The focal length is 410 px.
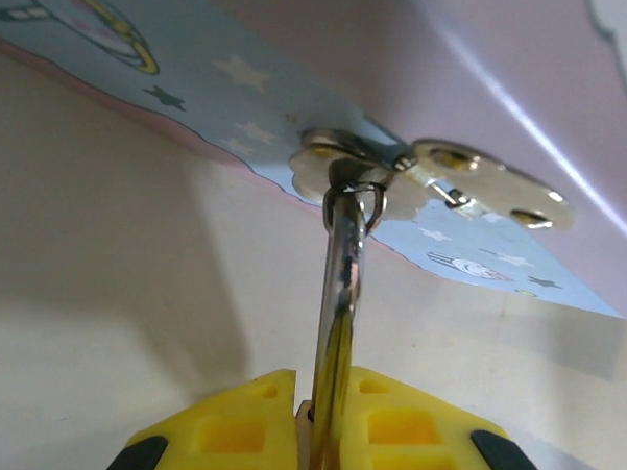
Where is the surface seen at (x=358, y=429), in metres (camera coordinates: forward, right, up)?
(0.065, 0.007, -0.031)

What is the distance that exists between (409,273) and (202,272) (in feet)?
0.222

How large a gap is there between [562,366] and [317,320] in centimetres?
15.6

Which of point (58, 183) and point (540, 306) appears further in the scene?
point (540, 306)

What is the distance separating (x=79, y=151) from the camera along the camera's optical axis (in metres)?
0.077

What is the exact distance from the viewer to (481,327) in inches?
6.20

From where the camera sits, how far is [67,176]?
76 millimetres

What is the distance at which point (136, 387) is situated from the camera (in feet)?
0.286

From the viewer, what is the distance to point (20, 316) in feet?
0.244

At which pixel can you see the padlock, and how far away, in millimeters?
(337, 300), 64 millimeters

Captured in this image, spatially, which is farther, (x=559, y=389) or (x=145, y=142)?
(x=559, y=389)

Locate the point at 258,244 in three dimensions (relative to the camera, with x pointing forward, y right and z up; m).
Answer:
(0.100, -0.013, -0.002)

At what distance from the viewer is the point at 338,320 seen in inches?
2.54

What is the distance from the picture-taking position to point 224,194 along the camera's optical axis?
0.094 m

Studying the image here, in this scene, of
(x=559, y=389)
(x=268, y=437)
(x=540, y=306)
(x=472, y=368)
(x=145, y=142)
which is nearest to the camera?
(x=268, y=437)

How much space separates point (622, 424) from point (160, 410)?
0.968 ft

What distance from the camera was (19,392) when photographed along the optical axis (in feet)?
0.248

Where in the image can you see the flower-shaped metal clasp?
(467, 180)
